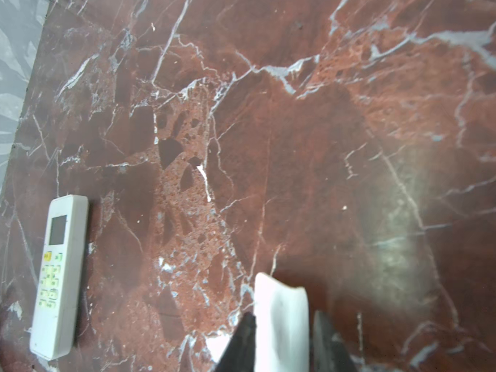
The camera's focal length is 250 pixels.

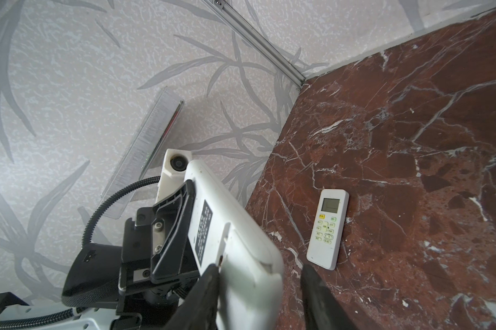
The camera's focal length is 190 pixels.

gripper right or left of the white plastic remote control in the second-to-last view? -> right
